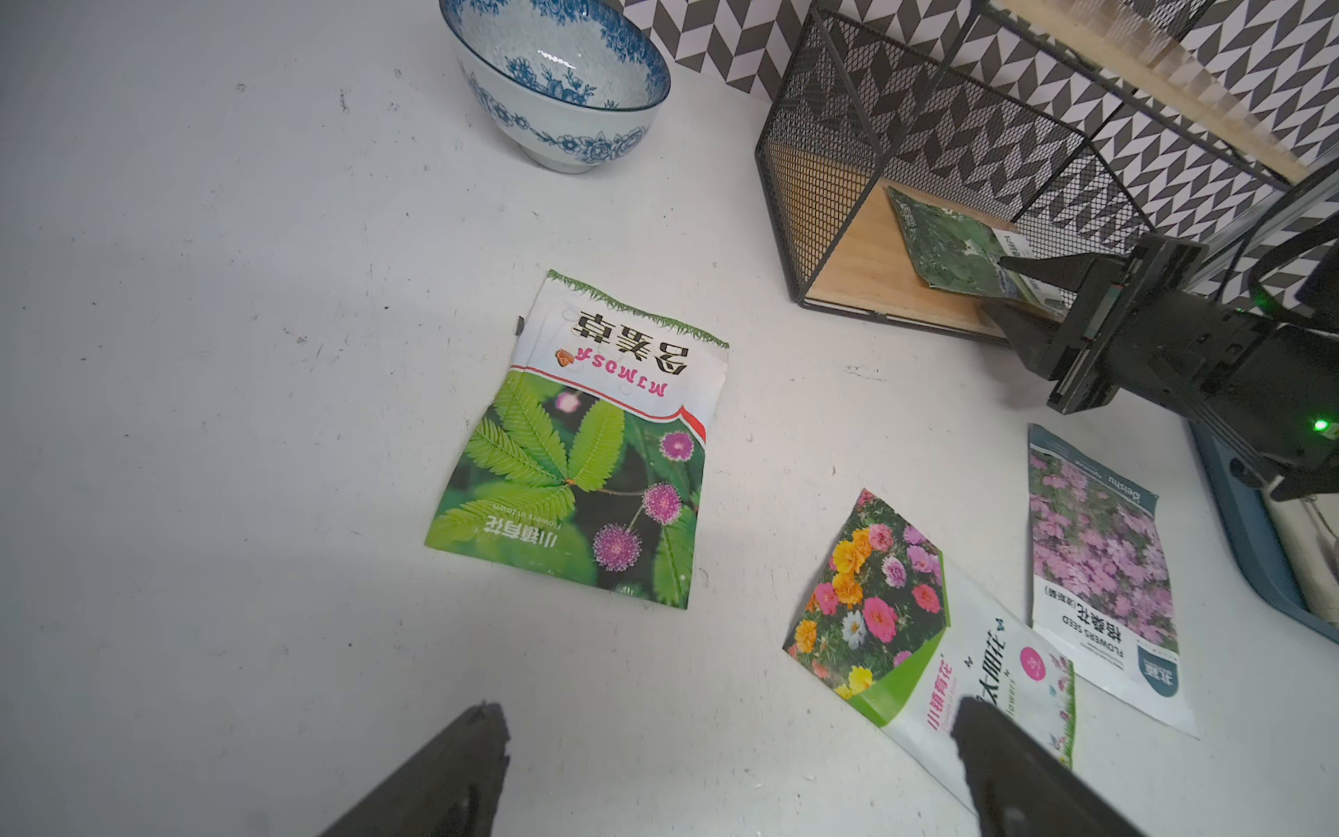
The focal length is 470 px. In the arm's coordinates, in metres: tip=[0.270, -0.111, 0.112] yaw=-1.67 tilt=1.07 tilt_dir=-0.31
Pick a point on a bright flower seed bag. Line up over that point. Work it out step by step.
Bright flower seed bag: at (574, 489)
Going straight down, the gripper lands at: (599, 723)
Offset right in the image ≈ -0.021 m
Offset up in the image ≈ 0.083 m
Image right, in the arm's axes = (cos(yaw), sin(yaw)) = (cos(-1.67), sin(-1.67)) = (-0.099, -0.995)
Image up, in the arm's axes = (-sin(yaw), cos(yaw)) = (0.995, -0.099)
Move = offset right × image right + offset up × image up = -0.021 × (-0.099, -0.995) + 0.083 × (0.995, -0.099) = (0.085, 0.013) m
Target = tip + move = (0.270, -0.111) + (0.085, 0.013) = (0.355, -0.098) m
Length of the move = √(0.085² + 0.013²) = 0.086 m
Lined up before moving (within 0.02 m)? 0.086 ≥ 0.02, so no
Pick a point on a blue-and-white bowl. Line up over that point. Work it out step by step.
Blue-and-white bowl: at (565, 71)
Going straight down, the gripper lands at: (599, 723)
Offset right in the image ≈ -0.067 m
Offset up in the image ≈ 0.337 m
Image right, in the arm's axes = (cos(yaw), sin(yaw)) = (cos(-1.67), sin(-1.67)) = (-0.099, -0.995)
Image up, in the arm's axes = (-sin(yaw), cos(yaw)) = (0.995, -0.099)
Move = offset right × image right + offset up × image up = -0.067 × (-0.099, -0.995) + 0.337 × (0.995, -0.099) = (0.342, 0.033) m
Target = tip + move = (0.270, -0.111) + (0.342, 0.033) = (0.612, -0.078) m
Length of the move = √(0.342² + 0.033²) = 0.344 m
Lined up before moving (within 0.02 m)? 0.344 ≥ 0.02, so no
